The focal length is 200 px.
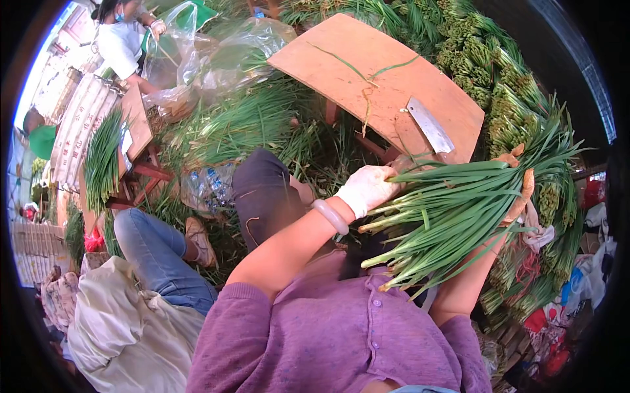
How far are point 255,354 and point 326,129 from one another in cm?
79.7

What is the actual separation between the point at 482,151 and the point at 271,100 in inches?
33.79

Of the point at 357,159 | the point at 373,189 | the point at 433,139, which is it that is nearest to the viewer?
the point at 373,189

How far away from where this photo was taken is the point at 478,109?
0.493 m

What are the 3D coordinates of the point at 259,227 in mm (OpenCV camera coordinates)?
(-119, 80, 416)

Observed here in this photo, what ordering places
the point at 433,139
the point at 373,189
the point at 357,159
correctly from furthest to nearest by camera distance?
the point at 357,159, the point at 433,139, the point at 373,189

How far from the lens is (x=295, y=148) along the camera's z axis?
0.778m

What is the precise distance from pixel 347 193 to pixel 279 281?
17.4cm

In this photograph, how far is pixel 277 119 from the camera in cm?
78.1

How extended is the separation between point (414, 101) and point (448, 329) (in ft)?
1.847

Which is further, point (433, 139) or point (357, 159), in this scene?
point (357, 159)

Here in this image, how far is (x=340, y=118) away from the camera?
78.3 cm

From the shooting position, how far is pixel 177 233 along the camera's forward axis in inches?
24.16

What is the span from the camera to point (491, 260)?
236mm

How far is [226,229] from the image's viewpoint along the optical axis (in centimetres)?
80.4

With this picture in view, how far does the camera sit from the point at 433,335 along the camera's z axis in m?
0.179

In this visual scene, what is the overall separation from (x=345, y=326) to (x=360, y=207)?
7.13 inches

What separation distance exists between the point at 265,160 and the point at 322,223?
22.4 cm

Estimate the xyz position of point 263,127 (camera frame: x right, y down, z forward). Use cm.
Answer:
(-20.6, -25.3, 76.1)

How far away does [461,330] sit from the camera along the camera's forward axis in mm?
201

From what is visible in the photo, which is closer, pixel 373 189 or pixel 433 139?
pixel 373 189

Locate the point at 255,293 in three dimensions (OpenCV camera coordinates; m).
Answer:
(-0.079, 0.136, 0.235)
